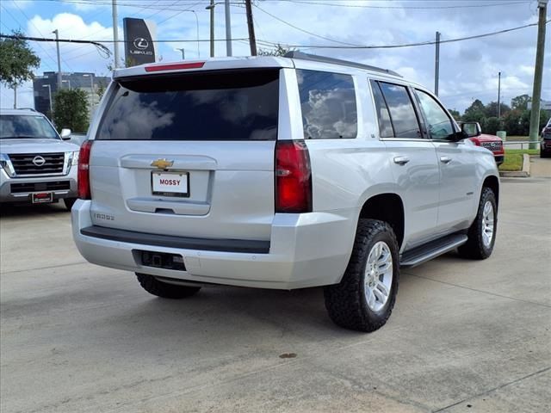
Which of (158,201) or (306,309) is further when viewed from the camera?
(306,309)

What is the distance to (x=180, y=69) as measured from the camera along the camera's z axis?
3.89 m

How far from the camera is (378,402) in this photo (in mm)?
3156

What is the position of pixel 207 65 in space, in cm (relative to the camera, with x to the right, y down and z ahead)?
(-46, -94, 378)

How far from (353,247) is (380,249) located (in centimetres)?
39

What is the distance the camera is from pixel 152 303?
16.8 feet

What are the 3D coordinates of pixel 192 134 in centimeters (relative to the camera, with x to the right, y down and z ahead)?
(-56, -48, 379)

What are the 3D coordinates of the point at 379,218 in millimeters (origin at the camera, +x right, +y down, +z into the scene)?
(828, 100, 4531)

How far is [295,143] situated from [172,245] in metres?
1.06

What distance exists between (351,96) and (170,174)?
145 cm

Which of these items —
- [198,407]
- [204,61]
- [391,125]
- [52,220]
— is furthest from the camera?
[52,220]

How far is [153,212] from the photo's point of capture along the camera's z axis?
3.87 metres

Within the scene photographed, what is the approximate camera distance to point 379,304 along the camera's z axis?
14.1 ft

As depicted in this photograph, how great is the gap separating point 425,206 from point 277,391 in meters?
2.29

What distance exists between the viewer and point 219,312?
4.79 metres

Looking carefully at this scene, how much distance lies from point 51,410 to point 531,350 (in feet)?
10.0

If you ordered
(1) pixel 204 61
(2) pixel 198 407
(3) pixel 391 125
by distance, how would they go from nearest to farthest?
(2) pixel 198 407 < (1) pixel 204 61 < (3) pixel 391 125

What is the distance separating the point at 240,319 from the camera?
459 cm

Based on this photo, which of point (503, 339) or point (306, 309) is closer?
point (503, 339)

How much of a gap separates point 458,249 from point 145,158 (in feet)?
13.4

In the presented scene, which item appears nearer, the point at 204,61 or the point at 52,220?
the point at 204,61

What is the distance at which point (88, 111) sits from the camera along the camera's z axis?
45.7 meters

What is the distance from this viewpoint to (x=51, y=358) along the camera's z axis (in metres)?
3.95
